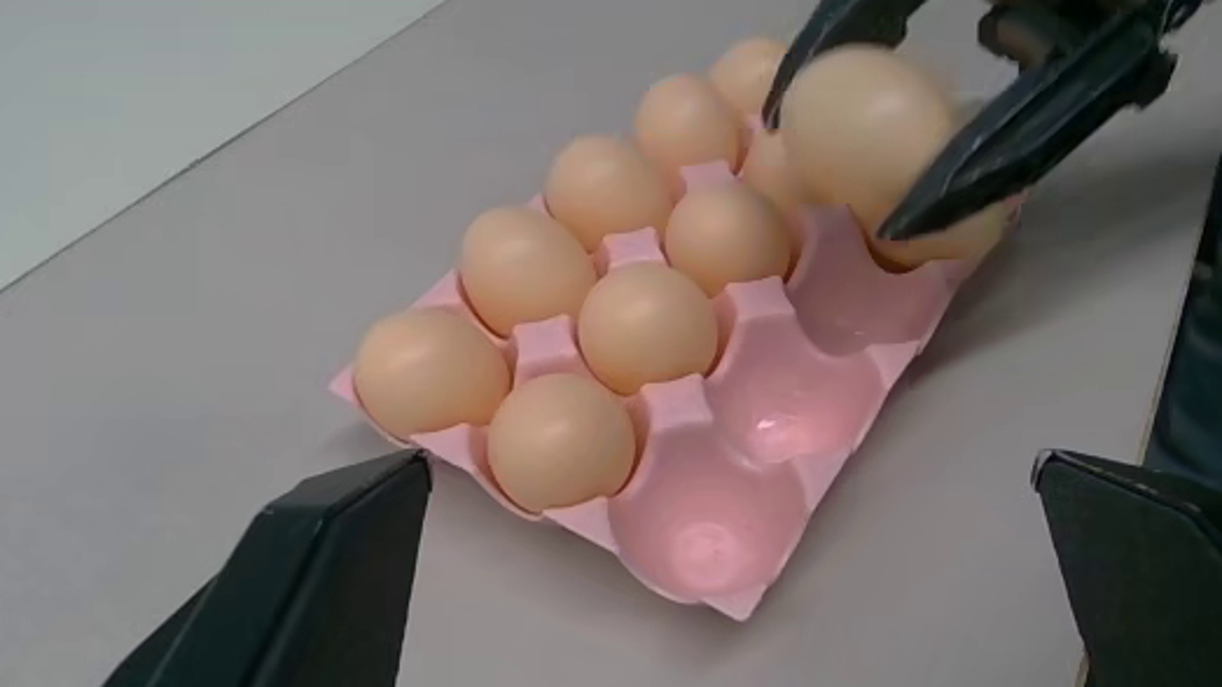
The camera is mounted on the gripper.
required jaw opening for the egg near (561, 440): 36 mm.
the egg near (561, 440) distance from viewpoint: 224 mm.
